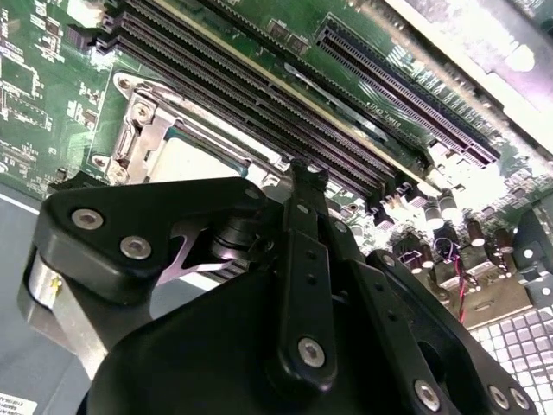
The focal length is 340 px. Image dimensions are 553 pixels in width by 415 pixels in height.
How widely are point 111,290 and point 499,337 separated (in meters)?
0.182

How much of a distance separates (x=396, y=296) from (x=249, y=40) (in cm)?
9.6

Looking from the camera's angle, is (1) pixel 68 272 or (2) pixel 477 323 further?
(2) pixel 477 323

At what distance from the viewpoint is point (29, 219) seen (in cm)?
21.3

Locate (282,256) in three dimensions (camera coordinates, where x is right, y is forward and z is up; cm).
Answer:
(0.2, 8.8, -1.3)

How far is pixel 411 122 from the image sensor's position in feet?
0.472

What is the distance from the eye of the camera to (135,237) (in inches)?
2.91

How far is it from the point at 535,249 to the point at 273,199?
0.134 metres

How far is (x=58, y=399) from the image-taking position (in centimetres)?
17.2

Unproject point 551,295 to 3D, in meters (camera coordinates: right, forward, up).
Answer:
(0.128, 0.157, -0.041)

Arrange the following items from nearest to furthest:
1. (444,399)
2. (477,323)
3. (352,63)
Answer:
(444,399) < (352,63) < (477,323)

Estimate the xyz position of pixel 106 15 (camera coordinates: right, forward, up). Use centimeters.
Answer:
(-5.9, 11.9, 6.7)

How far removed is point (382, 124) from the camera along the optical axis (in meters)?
0.147

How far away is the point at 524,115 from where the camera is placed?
6.5 cm

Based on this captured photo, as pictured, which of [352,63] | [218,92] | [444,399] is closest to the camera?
[444,399]

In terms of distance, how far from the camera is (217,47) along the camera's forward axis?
0.132 meters

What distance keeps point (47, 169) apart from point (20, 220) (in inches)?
1.59

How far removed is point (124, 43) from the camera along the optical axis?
0.134 meters

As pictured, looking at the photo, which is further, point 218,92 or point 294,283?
point 218,92

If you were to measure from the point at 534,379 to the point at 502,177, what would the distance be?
0.293 ft

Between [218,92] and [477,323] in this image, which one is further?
[477,323]

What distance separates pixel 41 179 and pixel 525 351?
10.79 inches

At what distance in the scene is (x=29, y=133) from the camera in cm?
18.1
